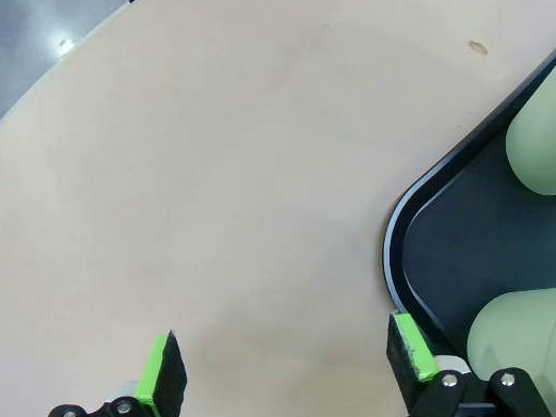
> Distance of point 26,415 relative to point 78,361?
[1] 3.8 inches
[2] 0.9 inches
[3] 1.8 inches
1
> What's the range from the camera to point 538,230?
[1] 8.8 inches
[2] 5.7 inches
1
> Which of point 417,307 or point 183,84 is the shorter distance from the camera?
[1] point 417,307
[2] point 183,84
1
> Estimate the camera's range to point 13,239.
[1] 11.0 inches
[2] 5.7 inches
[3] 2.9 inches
1
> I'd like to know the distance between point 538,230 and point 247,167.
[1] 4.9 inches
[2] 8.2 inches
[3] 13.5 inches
2
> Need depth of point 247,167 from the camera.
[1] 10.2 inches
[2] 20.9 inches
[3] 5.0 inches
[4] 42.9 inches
1
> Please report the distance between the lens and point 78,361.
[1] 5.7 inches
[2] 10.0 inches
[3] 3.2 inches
2
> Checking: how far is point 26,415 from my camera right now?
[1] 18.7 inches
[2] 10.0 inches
2
